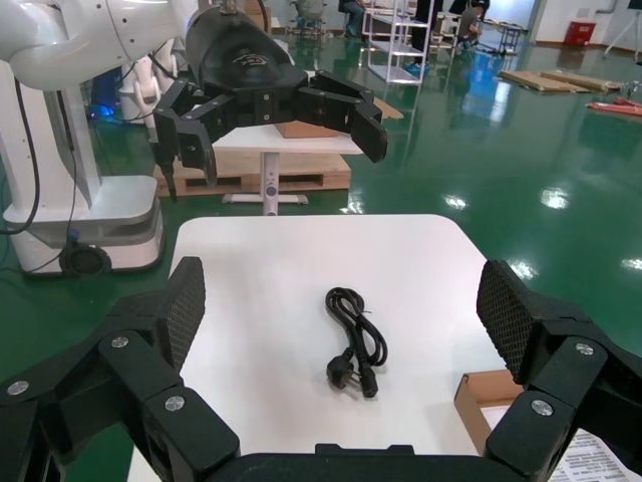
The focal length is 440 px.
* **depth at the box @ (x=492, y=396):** 0.53 metres
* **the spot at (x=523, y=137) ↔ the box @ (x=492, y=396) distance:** 3.21 metres
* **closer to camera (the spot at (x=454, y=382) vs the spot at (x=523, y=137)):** the spot at (x=454, y=382)
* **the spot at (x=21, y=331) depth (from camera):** 1.50 metres
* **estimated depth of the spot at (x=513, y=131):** 3.40 metres
